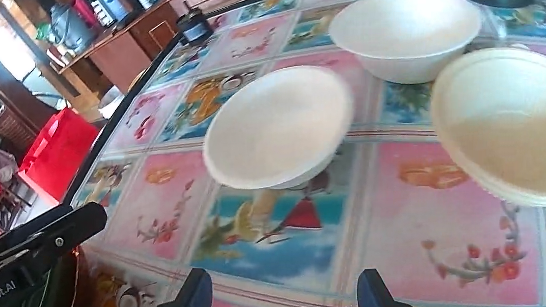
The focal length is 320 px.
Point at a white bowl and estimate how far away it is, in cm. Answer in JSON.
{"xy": [282, 128], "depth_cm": 28.9}
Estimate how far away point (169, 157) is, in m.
0.36
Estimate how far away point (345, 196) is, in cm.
23.5
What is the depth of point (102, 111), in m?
1.76
